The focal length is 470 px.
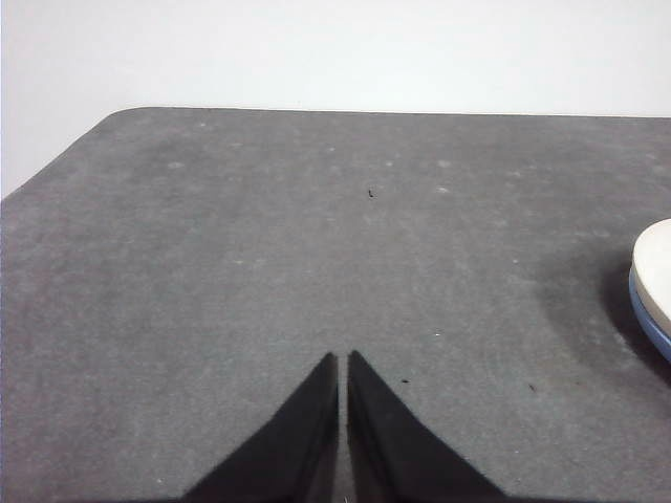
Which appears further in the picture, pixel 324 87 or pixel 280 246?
pixel 324 87

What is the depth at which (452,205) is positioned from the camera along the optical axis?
46.0cm

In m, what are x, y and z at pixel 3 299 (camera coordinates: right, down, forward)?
(-0.228, 0.032, 0.321)

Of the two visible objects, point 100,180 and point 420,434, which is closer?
point 420,434

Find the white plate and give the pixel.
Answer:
[656,266]

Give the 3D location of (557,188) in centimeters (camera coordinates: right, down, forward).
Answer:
(22.5, -6.8, 50.4)

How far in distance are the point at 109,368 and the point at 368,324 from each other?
0.16 meters

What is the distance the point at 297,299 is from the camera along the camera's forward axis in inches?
13.12

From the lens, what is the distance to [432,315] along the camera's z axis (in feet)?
1.06

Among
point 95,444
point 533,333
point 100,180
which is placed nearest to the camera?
point 95,444

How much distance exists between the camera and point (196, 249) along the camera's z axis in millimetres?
380

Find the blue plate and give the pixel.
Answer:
(657, 334)

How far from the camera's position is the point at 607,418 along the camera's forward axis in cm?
25.6

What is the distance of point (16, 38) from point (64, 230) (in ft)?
1.30

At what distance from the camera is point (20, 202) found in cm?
43.5

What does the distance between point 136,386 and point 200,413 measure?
0.140ft

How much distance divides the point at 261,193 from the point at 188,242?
10.6cm

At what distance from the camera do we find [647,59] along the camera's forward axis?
0.68 m

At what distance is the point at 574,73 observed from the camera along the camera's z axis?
690mm
